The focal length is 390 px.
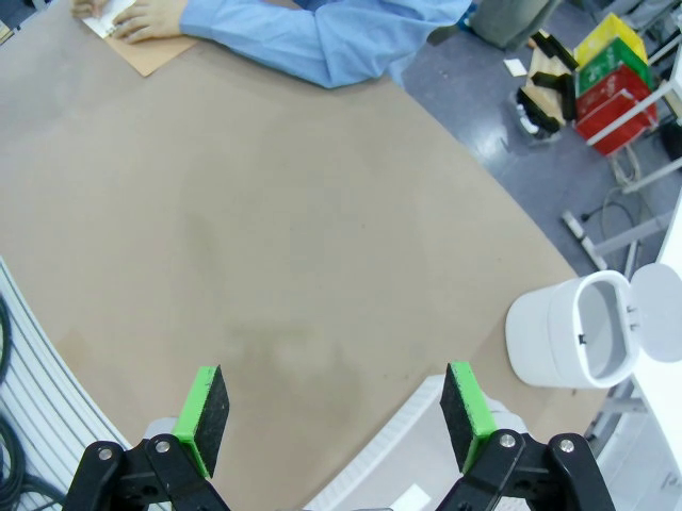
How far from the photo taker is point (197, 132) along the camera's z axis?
46.3 centimetres

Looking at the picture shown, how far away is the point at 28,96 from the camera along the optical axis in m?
0.423

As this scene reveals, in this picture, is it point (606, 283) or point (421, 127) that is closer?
point (606, 283)

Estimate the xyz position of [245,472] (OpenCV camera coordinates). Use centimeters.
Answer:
(-10.8, 23.6, 38.8)

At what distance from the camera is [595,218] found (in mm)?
1725

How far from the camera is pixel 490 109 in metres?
1.715

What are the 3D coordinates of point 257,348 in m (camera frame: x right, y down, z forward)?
(-0.094, 0.094, 0.422)

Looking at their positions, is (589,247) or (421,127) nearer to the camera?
(421,127)

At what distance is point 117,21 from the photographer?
464mm

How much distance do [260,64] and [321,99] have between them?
4.26 inches

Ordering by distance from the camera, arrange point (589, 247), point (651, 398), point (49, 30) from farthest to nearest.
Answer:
point (589, 247)
point (651, 398)
point (49, 30)

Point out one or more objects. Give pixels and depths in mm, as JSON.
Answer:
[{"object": "white lidded bin", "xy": [554, 332], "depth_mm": 384}]

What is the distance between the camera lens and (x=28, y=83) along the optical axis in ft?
1.400

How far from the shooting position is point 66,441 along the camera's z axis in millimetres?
459

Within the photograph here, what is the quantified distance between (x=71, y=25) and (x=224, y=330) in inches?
23.75

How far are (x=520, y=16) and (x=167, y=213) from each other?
200.0 cm

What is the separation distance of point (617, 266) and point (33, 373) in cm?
233.9

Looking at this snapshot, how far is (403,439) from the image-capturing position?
42.9cm
